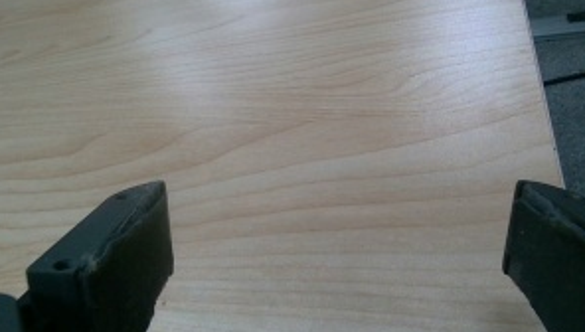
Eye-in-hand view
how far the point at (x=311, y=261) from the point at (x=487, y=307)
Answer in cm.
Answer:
~5 centimeters
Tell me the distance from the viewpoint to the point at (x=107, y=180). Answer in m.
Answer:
~0.19 meters
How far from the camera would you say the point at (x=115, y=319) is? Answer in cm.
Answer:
~7 centimeters
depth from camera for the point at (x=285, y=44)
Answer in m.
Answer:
~0.23 meters
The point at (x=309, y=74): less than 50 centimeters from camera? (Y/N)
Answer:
Y
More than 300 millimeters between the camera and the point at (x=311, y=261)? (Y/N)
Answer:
N
